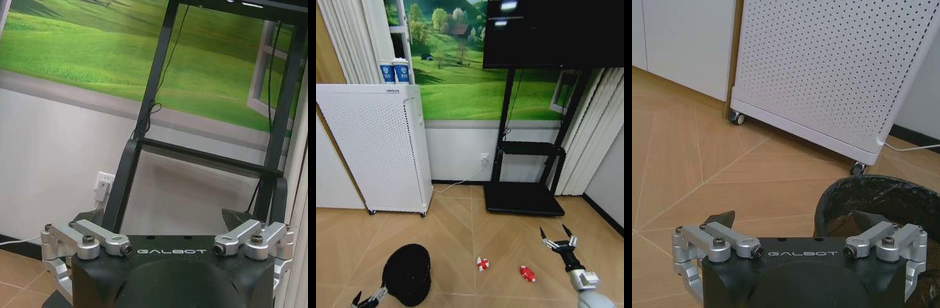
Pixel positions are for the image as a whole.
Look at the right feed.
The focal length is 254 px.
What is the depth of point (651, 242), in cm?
48.4
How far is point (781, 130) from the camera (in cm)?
100.4
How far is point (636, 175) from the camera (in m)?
0.631
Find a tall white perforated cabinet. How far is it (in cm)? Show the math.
Position in the image: (832, 71)
Edges: (741, 17), (909, 89)
Apparent size = sqrt((909 - 741)**2 + (89 - 17)**2) = 183 px
True size ~ 54.3 cm
Distance from the camera = focal length * true size / apparent size = 254 * 54.3 / 183 = 75.4 cm
